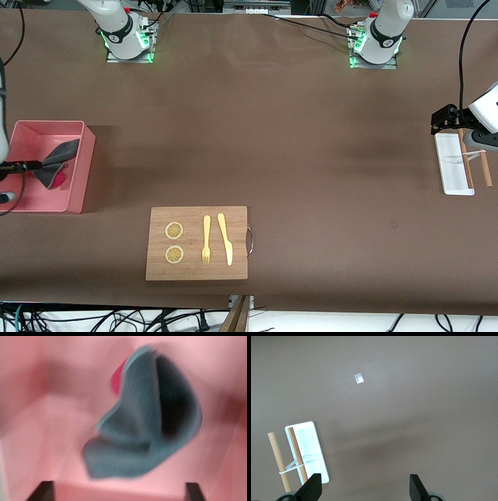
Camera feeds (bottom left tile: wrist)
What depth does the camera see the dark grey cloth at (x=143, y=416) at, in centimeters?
21.8 cm

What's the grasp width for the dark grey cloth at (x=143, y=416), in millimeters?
66 mm

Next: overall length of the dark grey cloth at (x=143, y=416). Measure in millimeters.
111 mm

